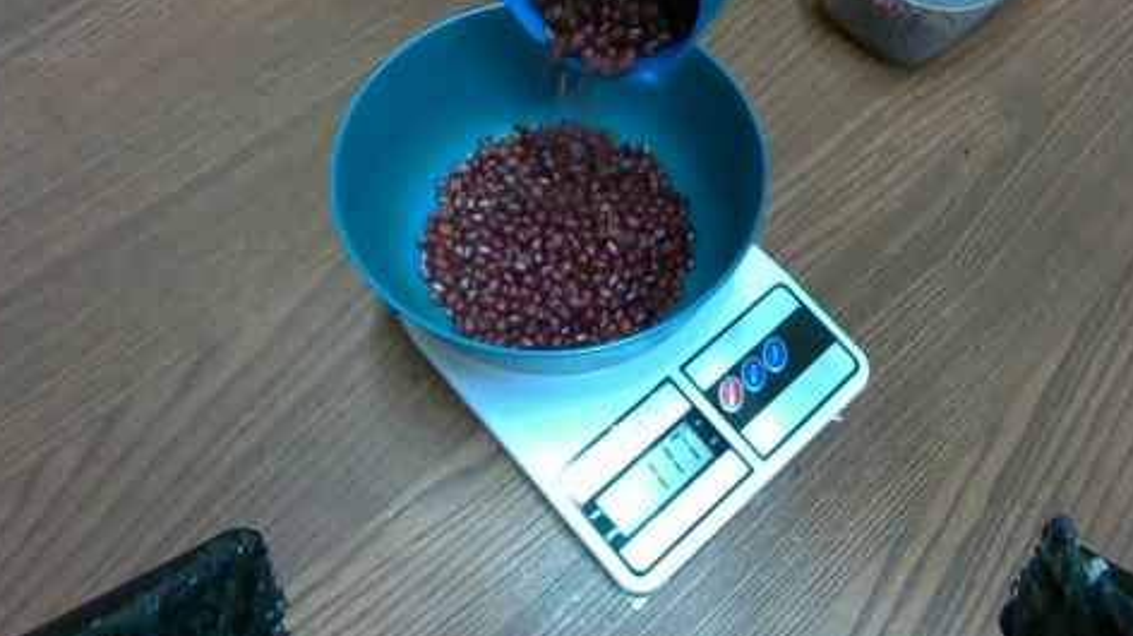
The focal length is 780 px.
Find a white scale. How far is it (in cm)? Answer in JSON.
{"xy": [649, 440], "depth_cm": 33.8}
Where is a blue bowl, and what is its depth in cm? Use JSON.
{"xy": [462, 82], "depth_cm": 34.7}
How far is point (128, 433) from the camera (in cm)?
34.5
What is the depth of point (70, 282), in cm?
37.6
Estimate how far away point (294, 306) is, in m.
0.38
